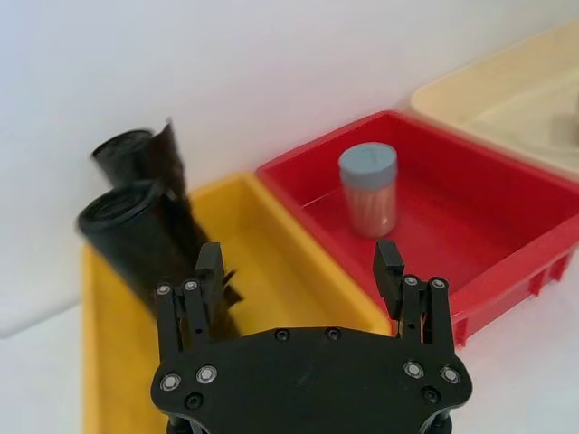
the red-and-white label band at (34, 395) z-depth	Not visible
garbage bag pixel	(122, 231)
